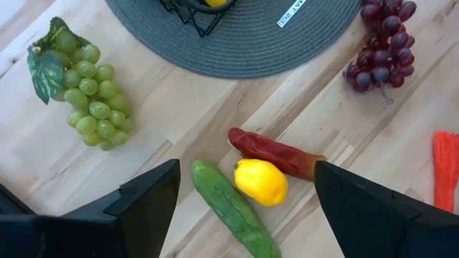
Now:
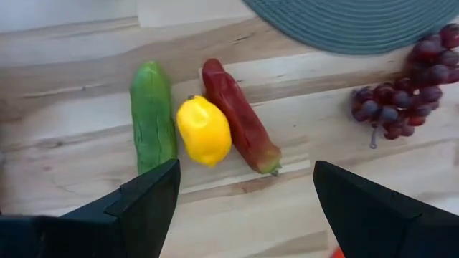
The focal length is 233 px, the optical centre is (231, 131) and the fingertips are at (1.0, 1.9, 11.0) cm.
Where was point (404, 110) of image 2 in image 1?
[391, 60]
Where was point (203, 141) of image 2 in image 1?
[266, 189]
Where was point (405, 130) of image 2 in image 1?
[405, 72]
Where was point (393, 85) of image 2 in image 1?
[368, 48]
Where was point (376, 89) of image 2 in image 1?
[358, 60]
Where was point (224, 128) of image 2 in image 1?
[272, 171]
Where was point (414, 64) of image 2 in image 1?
[371, 23]
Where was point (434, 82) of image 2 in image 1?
[394, 31]
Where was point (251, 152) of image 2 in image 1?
[302, 171]
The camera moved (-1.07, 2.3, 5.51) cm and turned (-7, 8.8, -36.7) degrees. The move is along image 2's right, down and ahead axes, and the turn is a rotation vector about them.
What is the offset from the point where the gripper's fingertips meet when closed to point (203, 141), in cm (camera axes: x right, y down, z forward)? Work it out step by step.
Match in image 1: (266, 189)
Lens distortion: small
Without the rotation = (266, 189) rotated by (7, -8.8, 36.7) degrees = (200, 159)
Shift in y = 159 - 141 = 18 px
Pixels from centre = 159 - 131 = 28 px
Depth = (focal length · move down - pixels from centre · move ahead) / shift = (233 · 2.3 - 28 · 5.51) / 18 = (535.9 - 154.28) / 18 = 381.62 / 18 = 21.2 cm
Right of the camera = (x - centre x) · depth / focal length = (203 - 231) · 21.2 / 233 = -2.5 cm
Down from the camera = (y - centre y) · depth / focal length = (141 - 131) · 21.2 / 233 = 0.9 cm
From the fingertips = (right, down, depth) - fingertips = (-2.5, 0.9, 21.2) - (1.0, 1.9, 11.0) = (-3.5, -1.0, 10.2) cm
Between the fingers? no
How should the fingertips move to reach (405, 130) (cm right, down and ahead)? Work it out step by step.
Match in image 1: (405, 72)
Lens distortion: small
Without the rotation = (405, 72) rotated by (7, -8.8, 36.7) degrees = (366, 147)
Shift in x = 366 - 405 = -39 px
Pixels from centre = 366 - 231 = 135 px
Depth = (focal length · move right - pixels from centre · move ahead) / shift = (233 · (-1.07) - 135 · 5.51) / (-39) = (-249.31 - 743.85) / (-39) = -993.16 / (-39) = 25.5 cm
Right of the camera ≈ 19.3 cm
Down from the camera ≈ 0.0 cm
From the fingertips = (right, down, depth) - fingertips = (19.3, 0.0, 25.5) - (1.0, 1.9, 11.0) = (18.3, -1.9, 14.5) cm
Between the fingers? no
